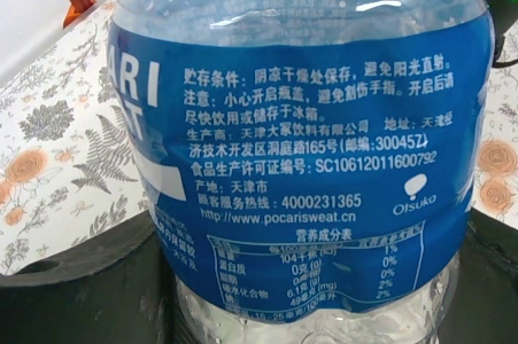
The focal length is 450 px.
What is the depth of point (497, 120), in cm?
45.7
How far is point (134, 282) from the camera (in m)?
0.082
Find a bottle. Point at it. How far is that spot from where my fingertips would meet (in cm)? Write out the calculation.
Where the fingertips would meet: pixel (318, 183), depth ~ 14.9 cm
Bottle: pixel (300, 51), depth ~ 5.2 cm
Ahead = object depth - fingertip depth = 5.2 - 14.9 = -9.7 cm
Right of the fingertips ~ -0.3 cm
Down from the fingertips ~ -2.7 cm
Total distance = sqrt(ahead**2 + right**2 + down**2) = sqrt((-9.7)**2 + (-0.3)**2 + (-2.7)**2) = 10.1 cm
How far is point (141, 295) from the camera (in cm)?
8.4
